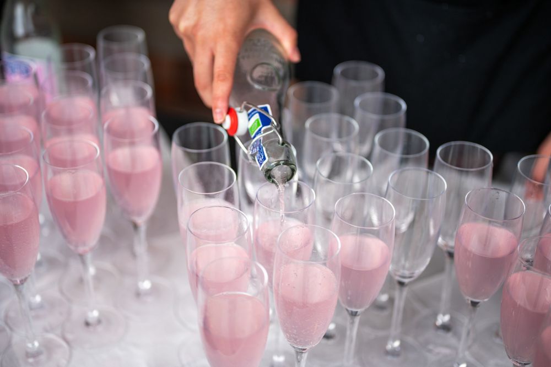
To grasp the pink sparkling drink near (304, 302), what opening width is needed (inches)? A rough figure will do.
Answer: about 2in
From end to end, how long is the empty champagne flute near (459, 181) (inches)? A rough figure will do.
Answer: about 8in
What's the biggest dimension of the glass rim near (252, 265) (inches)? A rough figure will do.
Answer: about 2in
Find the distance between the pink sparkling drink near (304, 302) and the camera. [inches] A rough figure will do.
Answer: about 27in
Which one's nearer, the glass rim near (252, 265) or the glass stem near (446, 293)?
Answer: the glass rim
